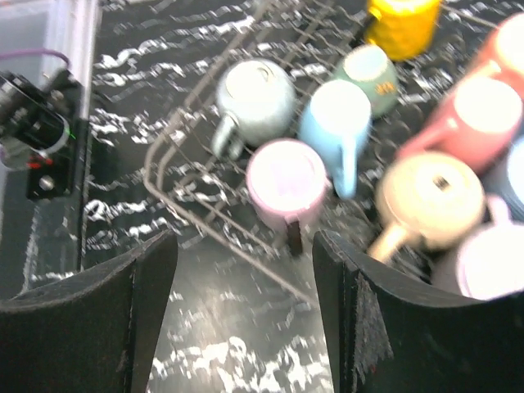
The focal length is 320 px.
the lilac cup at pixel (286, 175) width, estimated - 81 mm
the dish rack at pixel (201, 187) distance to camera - 443 mm
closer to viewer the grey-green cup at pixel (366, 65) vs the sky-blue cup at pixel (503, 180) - the sky-blue cup
